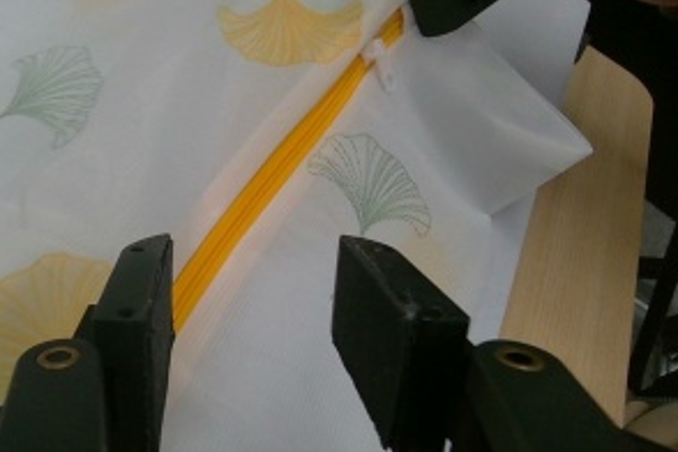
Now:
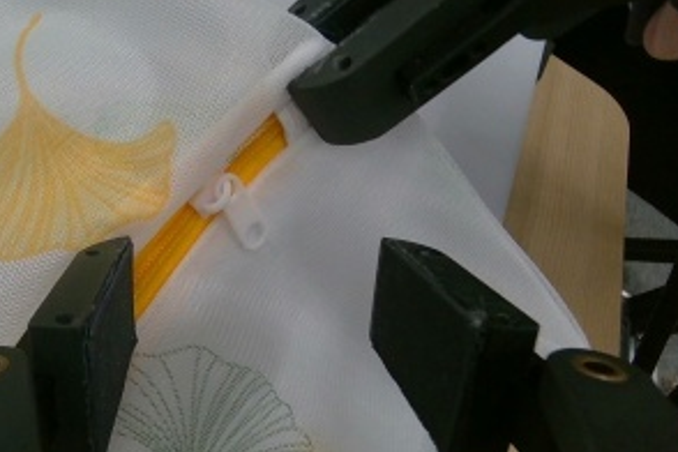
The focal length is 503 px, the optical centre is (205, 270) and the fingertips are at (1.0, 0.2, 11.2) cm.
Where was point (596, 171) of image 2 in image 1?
[623, 132]
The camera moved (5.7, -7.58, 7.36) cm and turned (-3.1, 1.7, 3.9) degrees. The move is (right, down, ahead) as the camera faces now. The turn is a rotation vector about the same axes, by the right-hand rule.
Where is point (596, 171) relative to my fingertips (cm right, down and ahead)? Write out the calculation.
Match in image 1: (623, 132)
Lens distortion: small
Corrected for the turn = (623, 132) rotated by (3.1, -1.7, -3.9) degrees = (594, 78)
Parallax in y = 78 - 171 = -93 px
Pixels from centre = 78 - 270 = -192 px
Depth = (focal length * move down - pixels from centre * move ahead) / parallax = (503 * (-7.58) - (-192) * 7.36) / (-93) = (-3812.74 - (-1413.12)) / (-93) = -2399.62 / (-93) = 25.8 cm
Right of the camera ~ 20.3 cm
Down from the camera ~ -5.1 cm
From the fingertips = (right, down, depth) - fingertips = (20.3, -5.1, 25.8) - (1.0, 0.2, 11.2) = (19.3, -5.3, 14.6) cm
Would closing now pinch that exact spot? no
